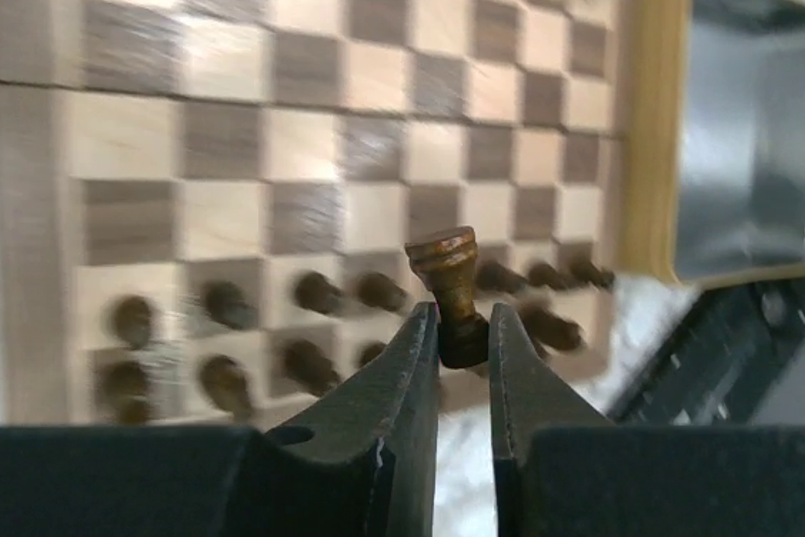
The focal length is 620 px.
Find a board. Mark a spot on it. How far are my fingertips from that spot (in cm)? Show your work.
Where the fingertips would meet: pixel (466, 317), depth: about 14.9 cm
Board: pixel (328, 99), depth: about 25.0 cm
Forward = object depth - fingertip depth = 25.0 - 14.9 = 10.1 cm
Right of the fingertips: about -6.1 cm
Down from the fingertips: about -7.5 cm
Total distance = sqrt(forward^2 + right^2 + down^2) = sqrt(10.1^2 + (-6.1)^2 + (-7.5)^2) = 14.0 cm
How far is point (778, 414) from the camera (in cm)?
55.2
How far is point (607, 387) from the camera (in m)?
0.414
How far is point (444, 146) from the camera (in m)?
0.285
